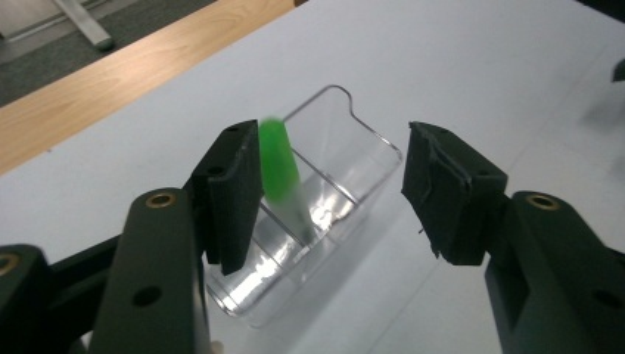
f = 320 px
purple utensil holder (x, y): not visible
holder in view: true
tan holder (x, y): not in the image
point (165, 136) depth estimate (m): 0.287
